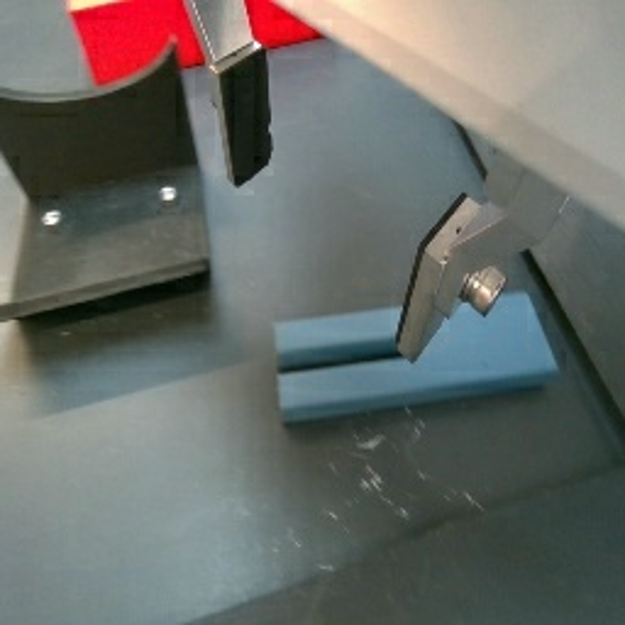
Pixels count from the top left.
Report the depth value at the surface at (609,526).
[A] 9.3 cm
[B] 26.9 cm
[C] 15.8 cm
[C]
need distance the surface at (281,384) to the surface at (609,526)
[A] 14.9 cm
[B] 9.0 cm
[A]
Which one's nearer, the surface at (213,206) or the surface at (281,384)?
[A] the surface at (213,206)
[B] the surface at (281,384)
[B]
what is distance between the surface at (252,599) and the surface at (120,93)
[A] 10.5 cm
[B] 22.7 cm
[B]
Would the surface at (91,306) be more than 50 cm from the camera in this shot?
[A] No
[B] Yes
[A]
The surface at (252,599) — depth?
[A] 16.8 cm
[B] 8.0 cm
[A]
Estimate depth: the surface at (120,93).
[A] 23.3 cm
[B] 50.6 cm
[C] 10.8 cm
[A]
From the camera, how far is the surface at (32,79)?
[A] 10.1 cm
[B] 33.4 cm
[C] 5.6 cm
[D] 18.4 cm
[B]
